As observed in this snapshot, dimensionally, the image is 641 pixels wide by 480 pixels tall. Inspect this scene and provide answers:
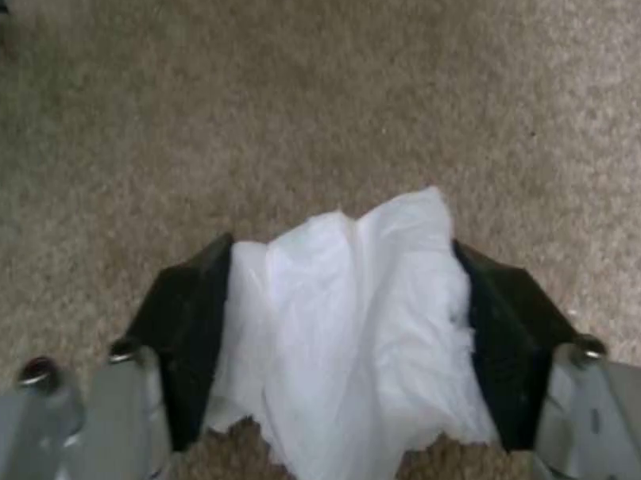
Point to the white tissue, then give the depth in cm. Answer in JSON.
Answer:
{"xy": [352, 321], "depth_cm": 11.5}

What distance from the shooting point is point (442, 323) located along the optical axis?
112 mm

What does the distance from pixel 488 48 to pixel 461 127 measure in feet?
0.147

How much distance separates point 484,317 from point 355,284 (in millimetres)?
36

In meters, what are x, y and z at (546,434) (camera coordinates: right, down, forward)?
(0.050, 0.032, 0.086)

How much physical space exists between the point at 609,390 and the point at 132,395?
8.9cm

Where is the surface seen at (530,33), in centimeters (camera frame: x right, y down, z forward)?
(10.9, -8.0, 20.6)

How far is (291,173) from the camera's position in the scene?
15.6 cm

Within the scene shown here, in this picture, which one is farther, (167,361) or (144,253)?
(144,253)

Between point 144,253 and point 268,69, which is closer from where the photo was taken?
point 144,253

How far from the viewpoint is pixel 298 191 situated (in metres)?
0.154

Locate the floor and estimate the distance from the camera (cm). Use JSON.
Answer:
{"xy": [320, 82], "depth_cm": 17.4}

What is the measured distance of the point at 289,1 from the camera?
0.617ft

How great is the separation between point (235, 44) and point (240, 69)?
1.1cm

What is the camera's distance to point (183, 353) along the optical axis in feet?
0.274

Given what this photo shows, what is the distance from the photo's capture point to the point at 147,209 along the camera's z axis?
142 millimetres

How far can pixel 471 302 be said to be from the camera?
0.113 metres

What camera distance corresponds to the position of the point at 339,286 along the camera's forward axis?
11.8 cm

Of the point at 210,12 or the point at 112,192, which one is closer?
the point at 112,192
